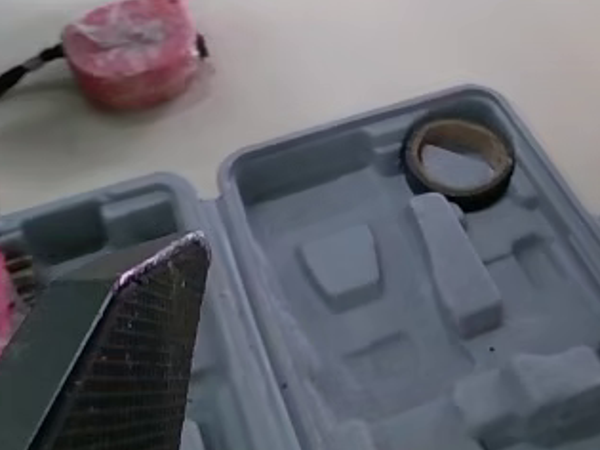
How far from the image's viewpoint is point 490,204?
276mm

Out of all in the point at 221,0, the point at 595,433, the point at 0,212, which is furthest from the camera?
the point at 221,0

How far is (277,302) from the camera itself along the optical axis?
0.26 metres

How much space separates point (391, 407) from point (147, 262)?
0.549ft

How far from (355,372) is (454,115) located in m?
0.12

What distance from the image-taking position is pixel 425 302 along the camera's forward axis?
257 mm

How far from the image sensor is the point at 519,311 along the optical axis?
24.9 centimetres

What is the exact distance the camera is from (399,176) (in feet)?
0.96

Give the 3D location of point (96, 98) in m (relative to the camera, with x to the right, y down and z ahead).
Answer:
(-0.088, -0.056, 0.337)

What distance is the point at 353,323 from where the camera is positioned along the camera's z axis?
0.26m

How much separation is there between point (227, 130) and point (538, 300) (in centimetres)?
15.0

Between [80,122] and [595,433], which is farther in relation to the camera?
[80,122]

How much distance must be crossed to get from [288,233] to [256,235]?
0.01m

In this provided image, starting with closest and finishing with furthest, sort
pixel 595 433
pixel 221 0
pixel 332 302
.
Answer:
1. pixel 595 433
2. pixel 332 302
3. pixel 221 0

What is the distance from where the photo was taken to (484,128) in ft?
0.96

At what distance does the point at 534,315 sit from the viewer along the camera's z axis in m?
0.25

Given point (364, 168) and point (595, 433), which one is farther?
point (364, 168)

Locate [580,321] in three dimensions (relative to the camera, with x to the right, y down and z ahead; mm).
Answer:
(94, 32, 243)

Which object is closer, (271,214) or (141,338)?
(141,338)

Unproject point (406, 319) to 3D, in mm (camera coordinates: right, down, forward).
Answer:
(36, 32, 255)

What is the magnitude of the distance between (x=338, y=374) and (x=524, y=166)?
0.11 metres

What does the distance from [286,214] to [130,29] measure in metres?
0.12

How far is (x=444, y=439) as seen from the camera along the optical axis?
226 mm
